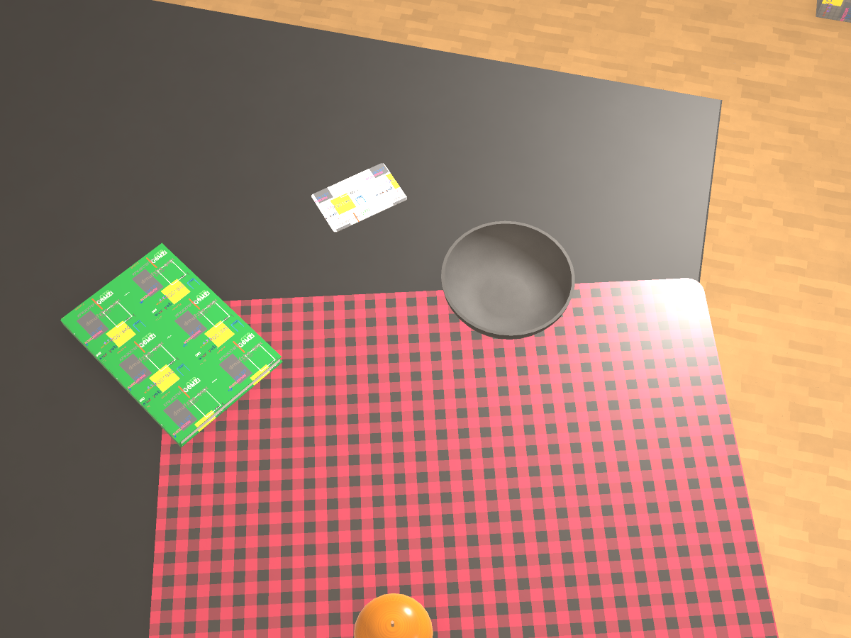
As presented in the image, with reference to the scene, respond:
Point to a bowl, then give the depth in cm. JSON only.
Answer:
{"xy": [508, 279], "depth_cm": 106.0}

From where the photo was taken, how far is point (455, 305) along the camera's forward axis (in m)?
1.03

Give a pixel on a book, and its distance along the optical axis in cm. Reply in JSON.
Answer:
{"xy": [171, 343], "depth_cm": 101.6}

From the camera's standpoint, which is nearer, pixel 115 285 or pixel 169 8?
pixel 115 285

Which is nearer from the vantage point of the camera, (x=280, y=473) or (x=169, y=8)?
(x=280, y=473)

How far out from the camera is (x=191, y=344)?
101.6 cm

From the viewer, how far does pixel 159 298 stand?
3.410 ft

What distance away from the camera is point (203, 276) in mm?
1068

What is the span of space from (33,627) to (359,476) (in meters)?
0.30

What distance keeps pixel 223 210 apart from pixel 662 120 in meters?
0.48

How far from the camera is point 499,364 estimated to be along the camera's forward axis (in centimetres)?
101.9

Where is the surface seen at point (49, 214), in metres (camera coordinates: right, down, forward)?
(-0.386, -0.108, 1.103)

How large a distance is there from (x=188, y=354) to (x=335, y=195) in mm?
232

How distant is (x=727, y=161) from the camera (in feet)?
7.13

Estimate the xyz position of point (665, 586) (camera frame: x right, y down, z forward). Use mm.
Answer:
(205, 229, 917)

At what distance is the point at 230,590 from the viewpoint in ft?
3.00

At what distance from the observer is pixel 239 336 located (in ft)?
3.35

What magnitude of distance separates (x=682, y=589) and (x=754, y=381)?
109.2 centimetres

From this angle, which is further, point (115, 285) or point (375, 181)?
point (375, 181)
